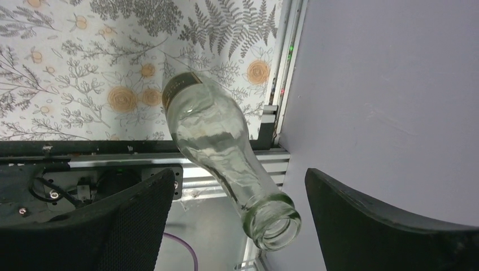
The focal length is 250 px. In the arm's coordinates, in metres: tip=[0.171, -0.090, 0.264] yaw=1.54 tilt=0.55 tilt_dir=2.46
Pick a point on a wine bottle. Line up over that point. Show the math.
Wine bottle: at (205, 117)
Going straight down, the gripper lands at: (214, 129)
Offset right in the image ≈ -0.003 m
Offset up in the image ≈ 0.006 m
Image right, in the arm's axes = (cos(yaw), sin(yaw)) = (cos(1.54), sin(1.54)) = (0.031, 1.000)
Image up, in the arm's axes = (-sin(yaw), cos(yaw)) = (-1.000, 0.031)
Move = offset right × image right + offset up × image up = -0.003 × (0.031, 1.000) + 0.006 × (-1.000, 0.031) = (-0.006, -0.003) m
Goal = tip + move = (0.171, -0.090) + (-0.006, -0.003) = (0.165, -0.093) m
Length of the move = √((-0.006)² + (-0.003)²) = 0.007 m
Lined up already (within 0.02 m)? 0.007 < 0.02, so yes
